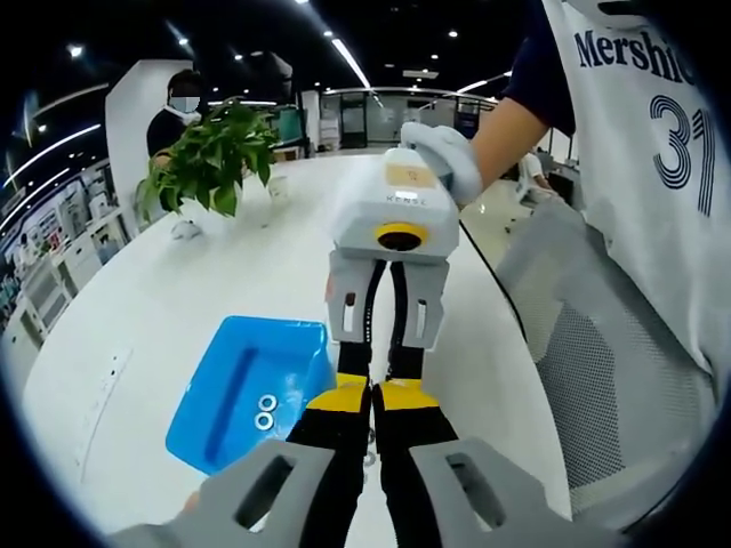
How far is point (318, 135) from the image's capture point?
18.611 feet

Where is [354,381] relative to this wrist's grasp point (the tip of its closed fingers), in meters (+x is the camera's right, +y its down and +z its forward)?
(-0.014, 0.013, 0.035)

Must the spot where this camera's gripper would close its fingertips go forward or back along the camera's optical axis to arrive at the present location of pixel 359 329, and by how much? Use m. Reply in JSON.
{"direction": "forward", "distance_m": 0.044}

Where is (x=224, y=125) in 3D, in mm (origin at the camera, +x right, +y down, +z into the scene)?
(-344, -355, 411)

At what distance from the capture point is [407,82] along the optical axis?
4639mm

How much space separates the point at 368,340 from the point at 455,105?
692.0cm

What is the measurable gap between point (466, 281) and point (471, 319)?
0.275 feet

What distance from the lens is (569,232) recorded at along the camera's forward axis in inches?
9.79

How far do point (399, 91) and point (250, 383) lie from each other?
6.817 m

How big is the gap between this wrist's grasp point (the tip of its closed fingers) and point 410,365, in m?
0.044

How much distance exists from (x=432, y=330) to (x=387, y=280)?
8.35 inches

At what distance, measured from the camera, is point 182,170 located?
36.6cm

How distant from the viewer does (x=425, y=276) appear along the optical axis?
0.168 metres

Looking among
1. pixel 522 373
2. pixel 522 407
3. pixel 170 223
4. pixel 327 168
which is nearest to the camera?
pixel 522 407

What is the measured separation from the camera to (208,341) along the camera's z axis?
264 mm

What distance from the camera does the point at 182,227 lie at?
532mm

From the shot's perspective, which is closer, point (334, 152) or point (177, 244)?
point (177, 244)

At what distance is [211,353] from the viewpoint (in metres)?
0.194

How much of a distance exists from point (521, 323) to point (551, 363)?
2.88 inches

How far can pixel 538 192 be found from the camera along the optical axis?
5.582 ft

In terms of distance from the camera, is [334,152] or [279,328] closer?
[279,328]

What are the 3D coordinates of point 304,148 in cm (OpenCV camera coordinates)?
(-49.3, -94.8, 159.0)

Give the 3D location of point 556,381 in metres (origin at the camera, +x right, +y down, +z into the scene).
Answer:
(0.234, 0.134, 0.212)

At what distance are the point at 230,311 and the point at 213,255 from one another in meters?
0.221

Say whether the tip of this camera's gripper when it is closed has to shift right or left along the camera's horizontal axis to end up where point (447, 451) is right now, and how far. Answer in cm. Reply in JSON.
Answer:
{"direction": "right", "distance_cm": 1.8}

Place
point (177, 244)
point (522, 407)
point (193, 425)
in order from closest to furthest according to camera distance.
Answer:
point (193, 425) → point (522, 407) → point (177, 244)

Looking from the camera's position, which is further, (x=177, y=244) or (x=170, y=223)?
(x=170, y=223)
